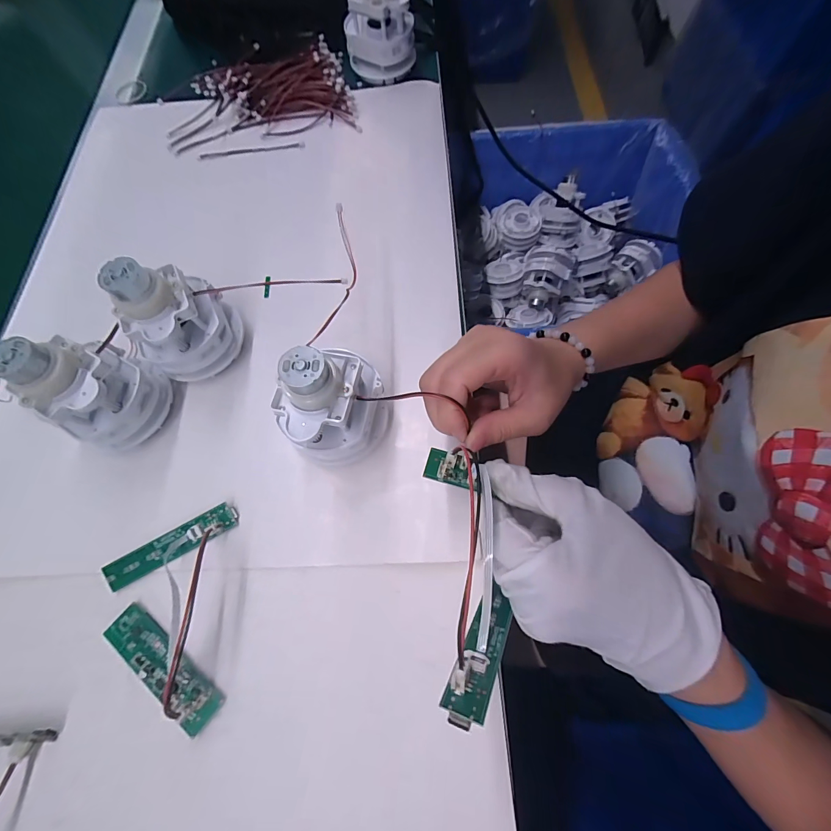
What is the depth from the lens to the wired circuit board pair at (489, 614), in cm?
18.4
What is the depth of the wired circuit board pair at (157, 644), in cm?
21.7
